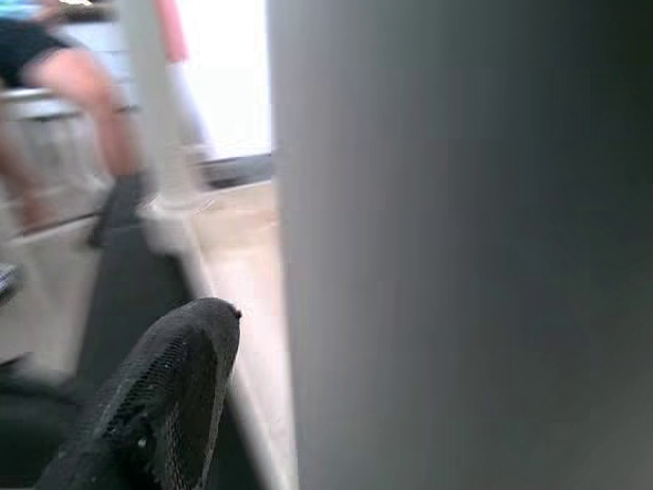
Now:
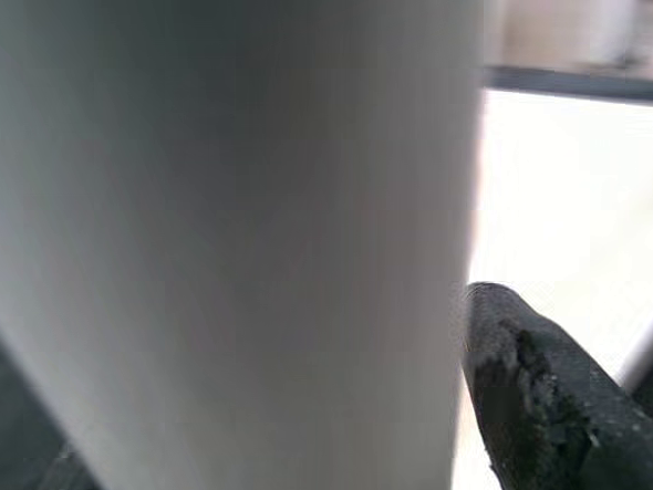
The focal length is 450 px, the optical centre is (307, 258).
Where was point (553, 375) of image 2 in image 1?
out of view
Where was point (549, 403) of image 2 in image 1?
out of view
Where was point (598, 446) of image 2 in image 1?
out of view
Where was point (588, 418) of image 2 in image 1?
out of view
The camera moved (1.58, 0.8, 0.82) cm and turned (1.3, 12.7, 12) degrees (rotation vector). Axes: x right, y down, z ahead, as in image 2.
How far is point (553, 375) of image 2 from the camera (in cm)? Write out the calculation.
Same point in image 1: out of view, so can't triangulate
Estimated depth ≈ 5.9 cm
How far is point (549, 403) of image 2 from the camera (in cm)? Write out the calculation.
Same point in image 1: out of view, so can't triangulate
Estimated depth ≈ 5.8 cm
